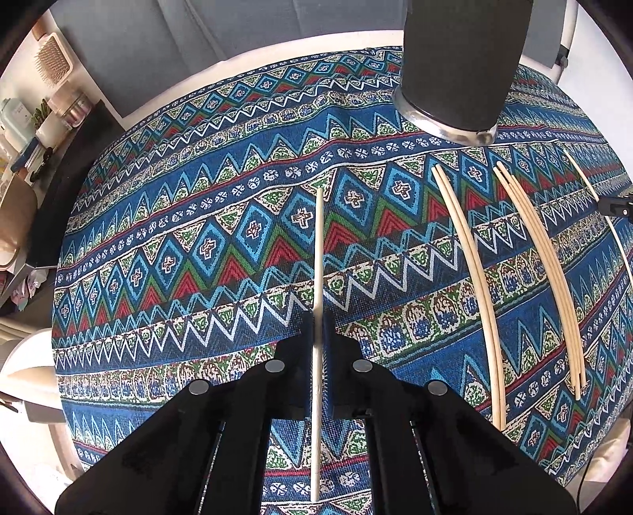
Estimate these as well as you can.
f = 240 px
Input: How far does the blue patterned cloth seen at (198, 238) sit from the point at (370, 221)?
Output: roughly 124 mm
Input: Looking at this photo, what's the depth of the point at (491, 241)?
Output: roughly 140 mm
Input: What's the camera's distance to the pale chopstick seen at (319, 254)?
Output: roughly 146 mm
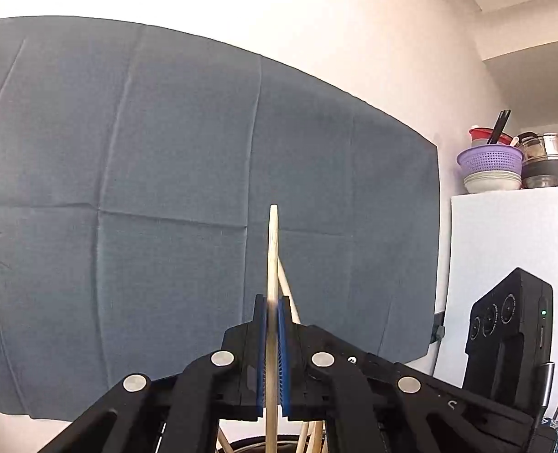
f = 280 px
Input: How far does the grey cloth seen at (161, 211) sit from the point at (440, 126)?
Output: roughly 854 mm
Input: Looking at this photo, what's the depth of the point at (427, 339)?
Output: roughly 686 mm
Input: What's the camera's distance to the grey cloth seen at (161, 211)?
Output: roughly 344 mm
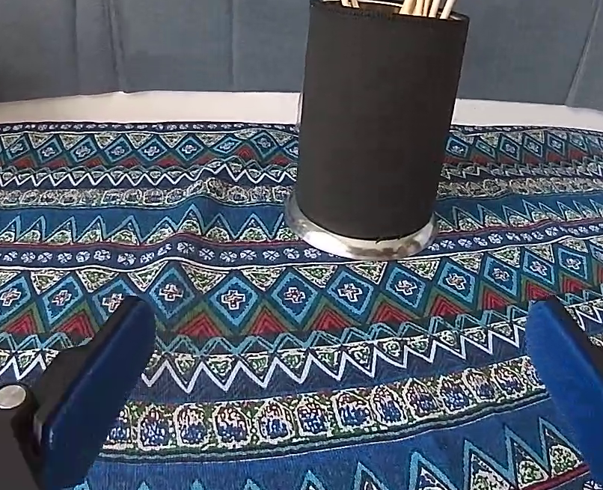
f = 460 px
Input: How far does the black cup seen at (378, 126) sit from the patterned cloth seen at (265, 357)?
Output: roughly 151 mm
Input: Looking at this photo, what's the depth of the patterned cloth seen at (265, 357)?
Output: roughly 241 mm
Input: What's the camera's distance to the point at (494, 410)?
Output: roughly 214 mm
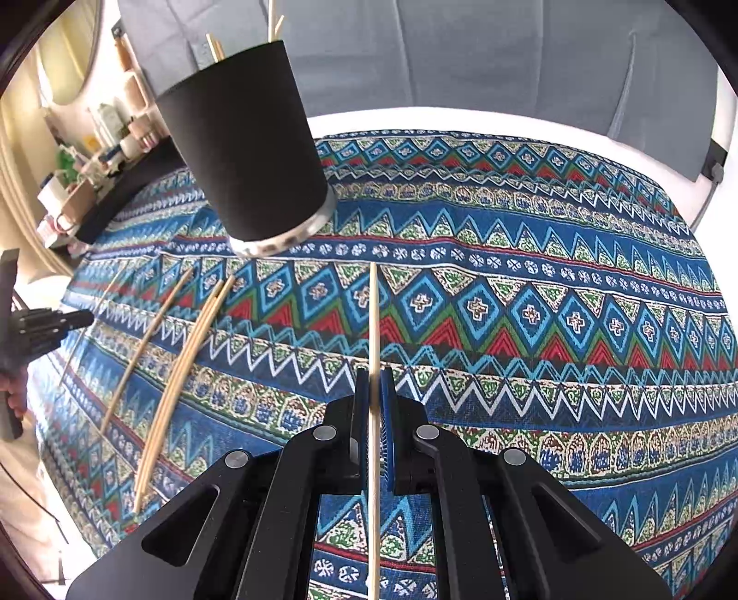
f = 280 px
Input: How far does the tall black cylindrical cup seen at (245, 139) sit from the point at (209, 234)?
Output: roughly 156 mm
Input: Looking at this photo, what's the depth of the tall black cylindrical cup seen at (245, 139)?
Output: roughly 156 mm
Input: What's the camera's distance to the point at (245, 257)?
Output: roughly 239 mm
